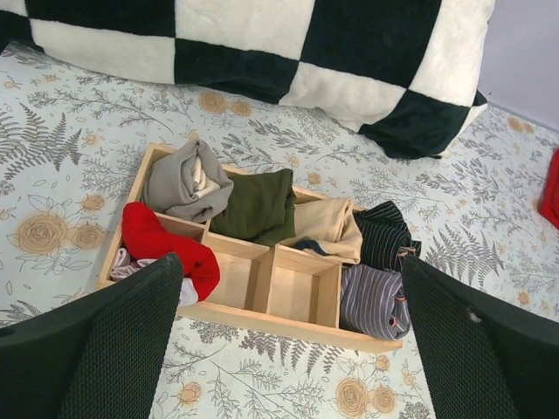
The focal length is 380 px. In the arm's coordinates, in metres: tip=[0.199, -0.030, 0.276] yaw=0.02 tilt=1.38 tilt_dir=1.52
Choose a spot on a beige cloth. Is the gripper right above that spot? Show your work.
Beige cloth: pixel (326, 226)
Where the gripper would land: (202, 353)
Offset right in the image: about 0.107 m
Offset up in the image: about 0.126 m
Image right, in the arm's axes = (cos(yaw), sin(yaw)) = (cos(0.02), sin(0.02)) = (1.000, 0.020)
Image up, in the arm's axes = (-sin(yaw), cos(yaw)) = (-0.020, 1.000)
Move = offset right * image right + offset up * image up = 0.107 * (1.000, 0.020) + 0.126 * (-0.020, 1.000) = (0.104, 0.128) m
Target = tip + move = (0.199, -0.030) + (0.104, 0.128) = (0.303, 0.098) m
Distance to move = sqrt(0.104^2 + 0.128^2) = 0.165 m
Lined up (within 0.02 m)? 0.165 >= 0.02, so no
